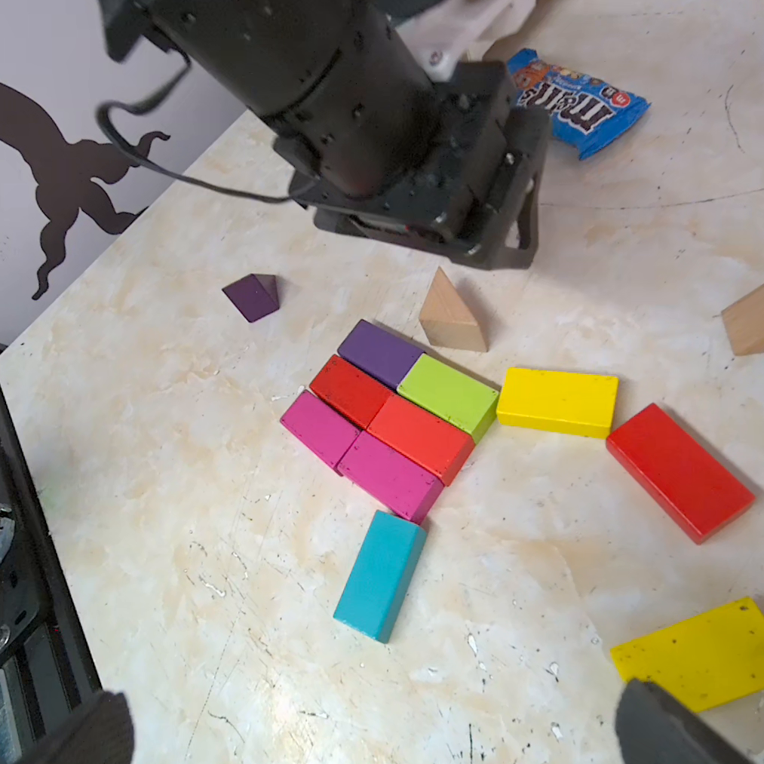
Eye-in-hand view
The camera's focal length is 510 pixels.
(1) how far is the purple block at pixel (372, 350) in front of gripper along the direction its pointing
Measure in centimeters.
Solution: 27.3
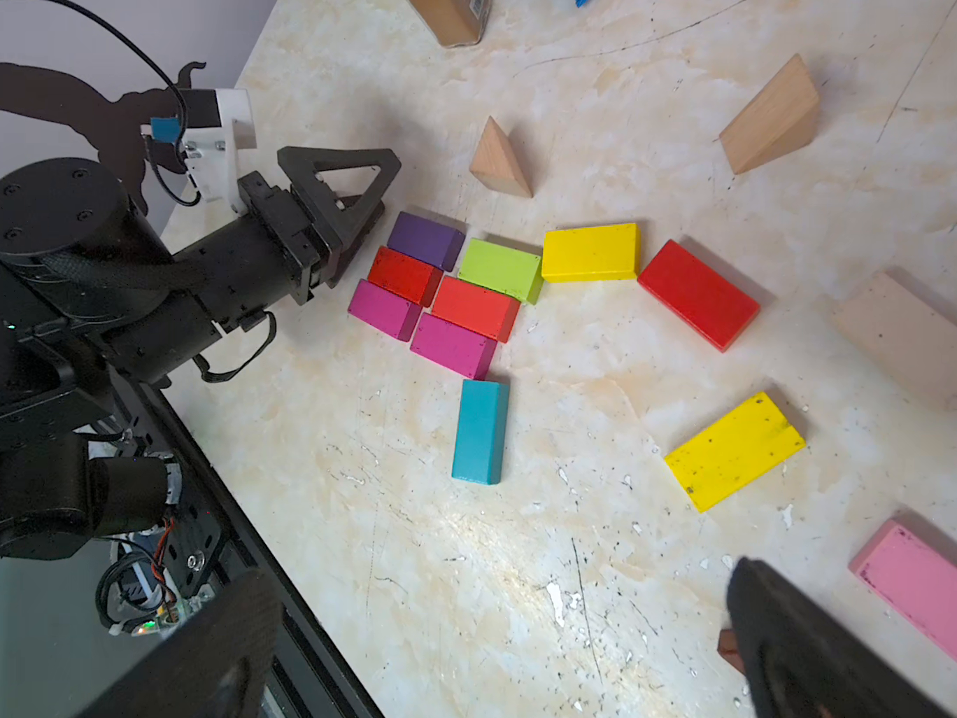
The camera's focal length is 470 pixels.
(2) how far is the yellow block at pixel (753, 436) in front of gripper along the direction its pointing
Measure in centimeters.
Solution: 12.8
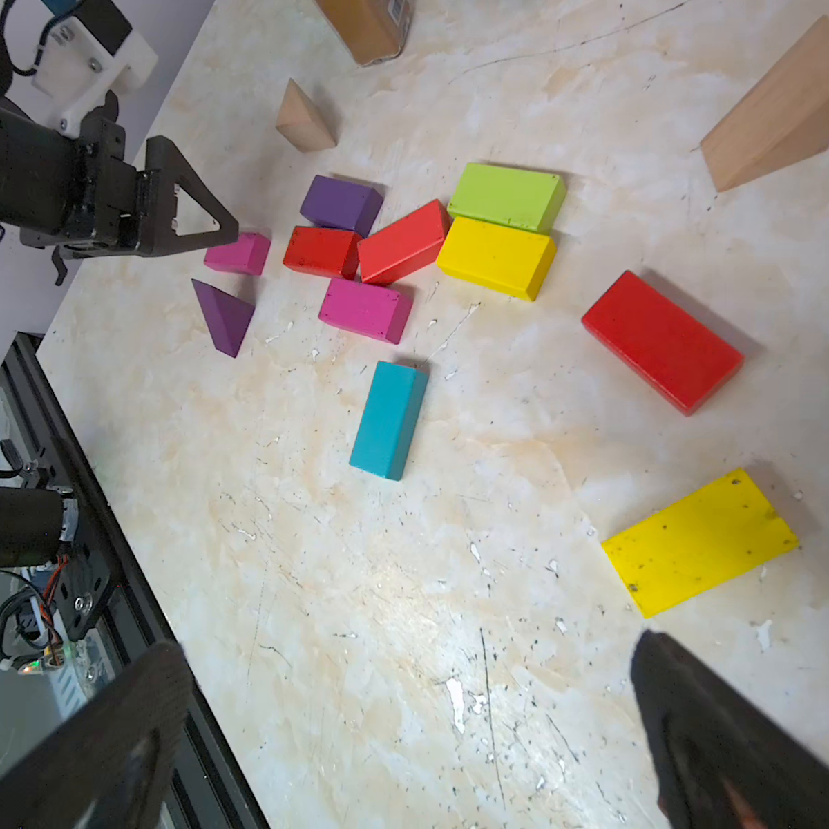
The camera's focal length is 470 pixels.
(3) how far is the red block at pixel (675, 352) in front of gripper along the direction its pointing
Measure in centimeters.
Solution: 12.6
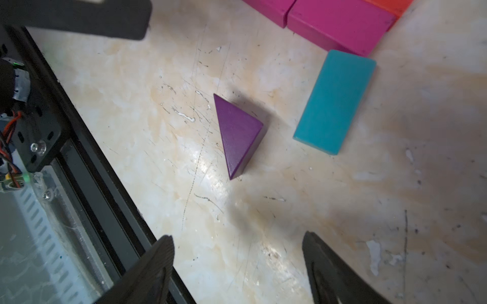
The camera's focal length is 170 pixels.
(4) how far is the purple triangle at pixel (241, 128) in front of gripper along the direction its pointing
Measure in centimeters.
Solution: 4.5
